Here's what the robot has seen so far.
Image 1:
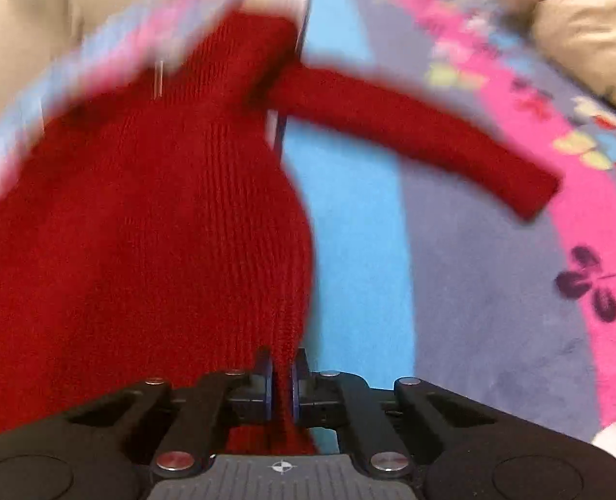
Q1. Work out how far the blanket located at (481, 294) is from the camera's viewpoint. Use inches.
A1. Looks like 8.4 in.

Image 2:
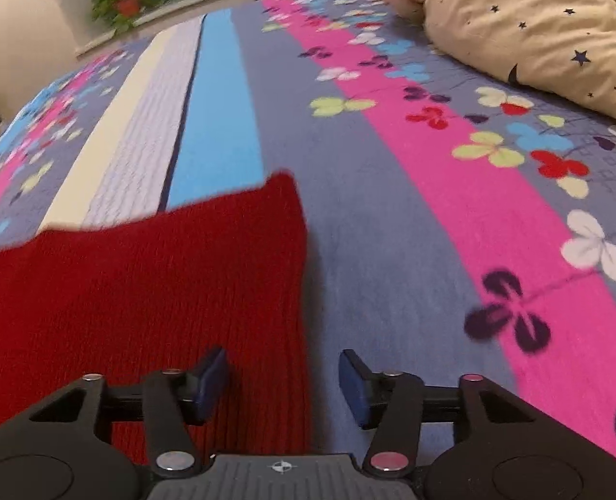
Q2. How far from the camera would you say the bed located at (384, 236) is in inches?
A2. It's about 10.5 in away.

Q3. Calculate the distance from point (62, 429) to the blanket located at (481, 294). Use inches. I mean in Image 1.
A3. Around 8.9 in.

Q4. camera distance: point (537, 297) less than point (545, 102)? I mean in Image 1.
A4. Yes

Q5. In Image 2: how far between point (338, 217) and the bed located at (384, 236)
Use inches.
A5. About 1.7 in.

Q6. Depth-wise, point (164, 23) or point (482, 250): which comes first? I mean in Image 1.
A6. It looks like point (482, 250) is nearer.

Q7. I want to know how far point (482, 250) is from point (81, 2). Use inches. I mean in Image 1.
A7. Best guess: 93.7 in.

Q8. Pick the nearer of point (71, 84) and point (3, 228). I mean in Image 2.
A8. Should be point (3, 228).

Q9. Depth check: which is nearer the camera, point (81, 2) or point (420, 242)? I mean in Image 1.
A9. Point (420, 242) is nearer the lens.

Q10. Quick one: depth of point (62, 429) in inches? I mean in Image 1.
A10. Maybe 2.2 in.

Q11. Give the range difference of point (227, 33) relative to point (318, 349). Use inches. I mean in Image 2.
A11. 25.8 in farther.

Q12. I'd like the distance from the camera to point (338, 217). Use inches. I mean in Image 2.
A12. Point (338, 217) sits about 11.4 in away.

